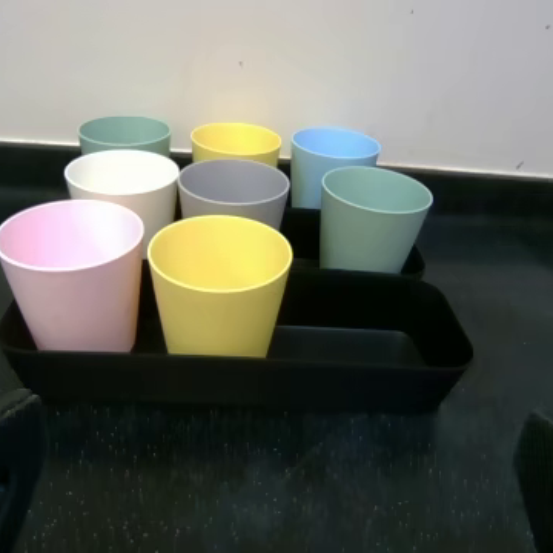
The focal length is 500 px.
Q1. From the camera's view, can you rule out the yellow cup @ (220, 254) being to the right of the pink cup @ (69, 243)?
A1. no

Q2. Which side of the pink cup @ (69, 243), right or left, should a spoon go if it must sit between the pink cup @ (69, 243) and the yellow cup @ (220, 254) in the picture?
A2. right

